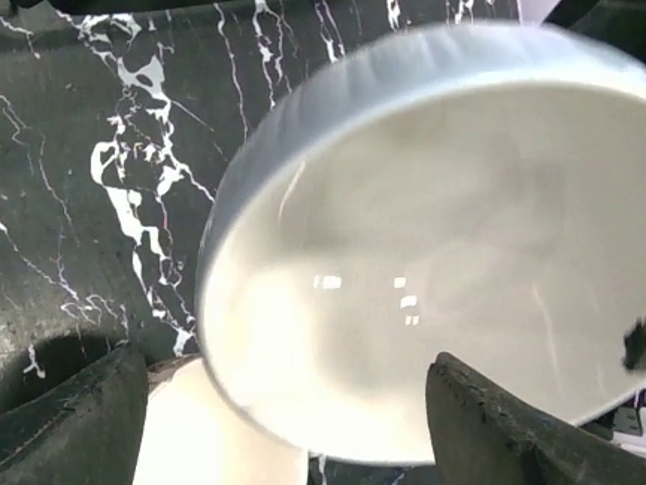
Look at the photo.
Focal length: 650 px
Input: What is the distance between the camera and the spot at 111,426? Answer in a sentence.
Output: The spot at 111,426 has a depth from the camera of 11.6 cm.
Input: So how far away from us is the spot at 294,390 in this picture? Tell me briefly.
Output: The depth at the spot at 294,390 is 15.9 cm.
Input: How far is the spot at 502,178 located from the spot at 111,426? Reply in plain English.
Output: Straight-line distance, the spot at 502,178 to the spot at 111,426: 9.9 cm.
